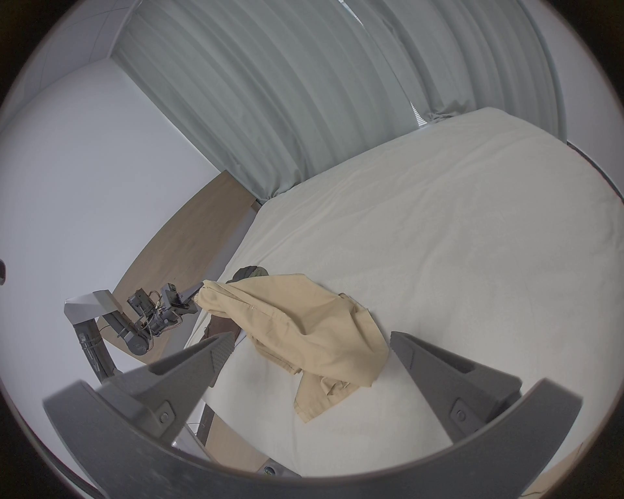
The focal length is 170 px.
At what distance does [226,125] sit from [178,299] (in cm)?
131.3

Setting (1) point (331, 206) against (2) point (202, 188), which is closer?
(1) point (331, 206)

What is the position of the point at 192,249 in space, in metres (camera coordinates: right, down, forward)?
(-0.779, -0.008, 0.959)

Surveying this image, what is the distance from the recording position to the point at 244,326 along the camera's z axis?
30.5 cm

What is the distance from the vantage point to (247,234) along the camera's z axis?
1232 mm

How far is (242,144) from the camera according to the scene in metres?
1.14

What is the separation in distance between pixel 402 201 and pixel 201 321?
42.67 inches

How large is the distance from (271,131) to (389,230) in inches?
42.72

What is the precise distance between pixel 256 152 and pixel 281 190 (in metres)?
0.38

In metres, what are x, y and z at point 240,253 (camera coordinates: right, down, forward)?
(-0.459, 0.019, 1.041)

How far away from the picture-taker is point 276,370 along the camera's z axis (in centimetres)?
37.8

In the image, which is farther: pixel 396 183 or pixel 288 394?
pixel 396 183

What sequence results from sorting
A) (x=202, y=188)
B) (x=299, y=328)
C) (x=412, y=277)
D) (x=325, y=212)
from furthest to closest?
(x=202, y=188) > (x=325, y=212) > (x=412, y=277) > (x=299, y=328)

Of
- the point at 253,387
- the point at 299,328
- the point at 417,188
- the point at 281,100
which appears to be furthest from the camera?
the point at 281,100

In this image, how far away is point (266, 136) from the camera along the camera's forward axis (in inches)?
42.26

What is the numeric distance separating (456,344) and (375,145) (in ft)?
3.92

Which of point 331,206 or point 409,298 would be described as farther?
point 331,206

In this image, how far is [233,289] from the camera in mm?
359

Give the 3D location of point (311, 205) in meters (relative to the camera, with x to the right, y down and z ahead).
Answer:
(-0.003, -0.243, 0.892)

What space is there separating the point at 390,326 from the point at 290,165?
125.1cm

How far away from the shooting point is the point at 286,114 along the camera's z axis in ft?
3.10

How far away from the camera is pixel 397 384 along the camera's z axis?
0.22 meters

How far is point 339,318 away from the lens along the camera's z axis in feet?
0.89
